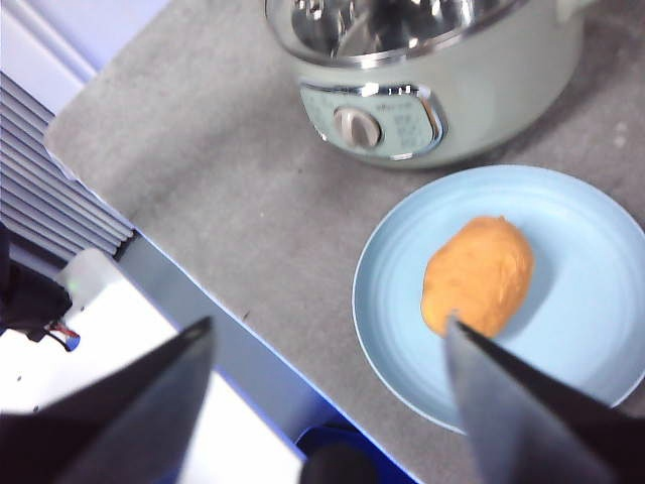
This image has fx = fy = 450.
Depth estimate for the plate seen at (594, 332), please. 11.6 inches
Give the depth of the spot at pixel (2, 322) relative to the camera. 17.3 inches
Say how far the spot at pixel (97, 285) is from the ribbed grey panel seen at (50, 192). 43.0 inches
Is the ribbed grey panel seen at (50, 192) or is the spot at pixel (138, 395) the farther one from the camera? the ribbed grey panel seen at (50, 192)
Which is closer: the spot at pixel (492, 436), the spot at pixel (551, 299)? the spot at pixel (492, 436)
The spot at pixel (97, 285) vs the spot at pixel (471, 422), which is nearer the lens? the spot at pixel (471, 422)
What's the distance to the spot at pixel (249, 23) from the camera position? 25.3 inches
